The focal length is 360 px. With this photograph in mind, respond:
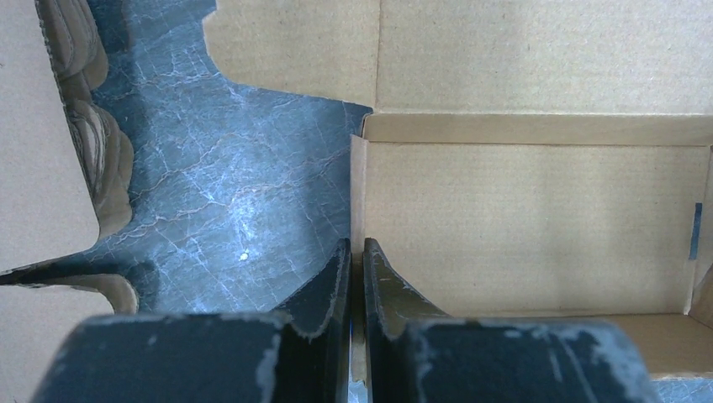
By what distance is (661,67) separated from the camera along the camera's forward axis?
0.120 metres

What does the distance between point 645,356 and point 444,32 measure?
16.2cm

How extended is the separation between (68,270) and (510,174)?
0.698 ft

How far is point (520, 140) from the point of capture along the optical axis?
0.544ft

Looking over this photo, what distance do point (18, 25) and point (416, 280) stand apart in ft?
0.585

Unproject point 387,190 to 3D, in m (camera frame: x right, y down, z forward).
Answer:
(0.012, -0.006, 0.171)

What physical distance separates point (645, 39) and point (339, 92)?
4.01 inches

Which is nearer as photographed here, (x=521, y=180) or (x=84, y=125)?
(x=84, y=125)

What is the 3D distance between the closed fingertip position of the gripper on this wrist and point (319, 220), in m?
0.036

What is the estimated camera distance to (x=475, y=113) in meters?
0.121

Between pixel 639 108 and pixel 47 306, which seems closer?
pixel 639 108

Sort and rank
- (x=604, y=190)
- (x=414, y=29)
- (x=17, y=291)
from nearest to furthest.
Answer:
(x=414, y=29) < (x=17, y=291) < (x=604, y=190)

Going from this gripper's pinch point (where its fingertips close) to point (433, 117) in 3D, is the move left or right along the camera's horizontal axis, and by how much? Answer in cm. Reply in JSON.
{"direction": "right", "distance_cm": 2.6}

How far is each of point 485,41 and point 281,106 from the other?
0.307 ft

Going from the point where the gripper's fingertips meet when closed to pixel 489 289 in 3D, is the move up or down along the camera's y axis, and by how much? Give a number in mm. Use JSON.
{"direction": "down", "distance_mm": 25}

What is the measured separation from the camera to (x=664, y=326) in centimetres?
18.0

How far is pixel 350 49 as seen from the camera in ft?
0.378

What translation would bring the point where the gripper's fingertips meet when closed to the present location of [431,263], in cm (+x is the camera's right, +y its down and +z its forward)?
(3.6, 1.1, 2.9)

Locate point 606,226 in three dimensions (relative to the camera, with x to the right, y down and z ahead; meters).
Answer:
(0.124, 0.012, 0.182)

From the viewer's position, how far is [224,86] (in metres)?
0.165

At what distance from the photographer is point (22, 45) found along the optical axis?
0.386 feet

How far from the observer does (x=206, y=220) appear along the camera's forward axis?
0.564 feet

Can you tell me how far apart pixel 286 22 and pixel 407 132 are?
6.2 cm

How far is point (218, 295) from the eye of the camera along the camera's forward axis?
0.177 metres

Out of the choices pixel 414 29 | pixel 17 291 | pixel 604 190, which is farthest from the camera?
pixel 604 190

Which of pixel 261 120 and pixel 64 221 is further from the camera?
pixel 261 120

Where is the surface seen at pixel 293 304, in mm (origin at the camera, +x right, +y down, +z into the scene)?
(-16, 23, 83)
